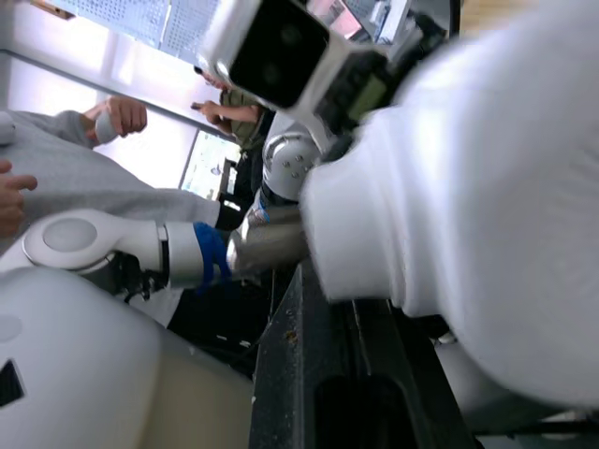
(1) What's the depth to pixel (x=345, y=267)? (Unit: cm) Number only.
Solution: 6.5
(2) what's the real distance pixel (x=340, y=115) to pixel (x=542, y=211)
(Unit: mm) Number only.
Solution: 111
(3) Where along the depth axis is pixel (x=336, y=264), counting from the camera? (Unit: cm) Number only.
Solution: 6.5
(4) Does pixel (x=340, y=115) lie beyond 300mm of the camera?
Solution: no
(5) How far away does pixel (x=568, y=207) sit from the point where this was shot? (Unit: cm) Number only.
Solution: 6.3
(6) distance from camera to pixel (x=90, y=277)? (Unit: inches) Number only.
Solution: 11.7
